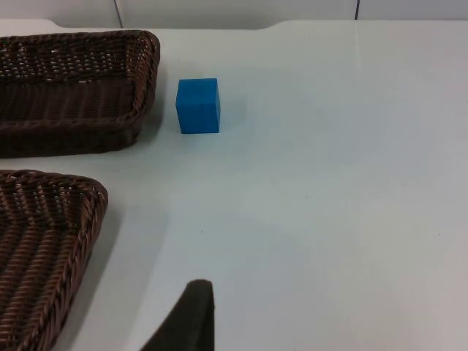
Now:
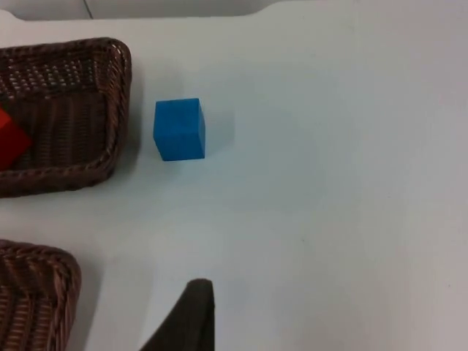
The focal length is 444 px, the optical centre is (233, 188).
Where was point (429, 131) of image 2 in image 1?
[420, 117]
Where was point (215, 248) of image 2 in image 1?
[226, 200]
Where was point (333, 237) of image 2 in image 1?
[334, 194]
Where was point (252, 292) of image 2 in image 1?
[259, 235]
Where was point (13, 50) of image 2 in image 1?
[57, 36]
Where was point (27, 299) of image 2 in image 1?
[52, 230]
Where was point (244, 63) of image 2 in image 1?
[257, 64]
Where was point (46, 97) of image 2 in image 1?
[80, 81]
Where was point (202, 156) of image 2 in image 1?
[217, 131]
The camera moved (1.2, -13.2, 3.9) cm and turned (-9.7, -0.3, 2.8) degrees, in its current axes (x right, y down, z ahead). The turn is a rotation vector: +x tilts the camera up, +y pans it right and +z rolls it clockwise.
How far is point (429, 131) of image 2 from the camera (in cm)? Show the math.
Same point in image 1: (420, 117)
Lens distortion: small
With the camera's turn undone = (420, 117) rotated by (9.7, 0.3, -2.8) degrees = (425, 27)
Parallax in y = 27 - 131 = -104 px
Pixels from centre = 27 - 188 = -161 px
Depth = (focal length * move down - pixels from centre * move ahead) / parallax = (444 * (-13.2) - (-161) * 3.9) / (-104) = (-5860.8 - (-627.9)) / (-104) = -5232.9 / (-104) = 50.3 cm
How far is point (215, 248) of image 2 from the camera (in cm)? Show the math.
Same point in image 1: (226, 200)
Lens distortion: small
With the camera's turn undone = (226, 200) rotated by (9.7, 0.3, -2.8) degrees = (227, 125)
Parallax in y = 125 - 248 = -123 px
Pixels from centre = 125 - 188 = -63 px
Depth = (focal length * move down - pixels from centre * move ahead) / parallax = (444 * (-13.2) - (-63) * 3.9) / (-123) = (-5860.8 - (-245.7)) / (-123) = -5615.1 / (-123) = 45.7 cm
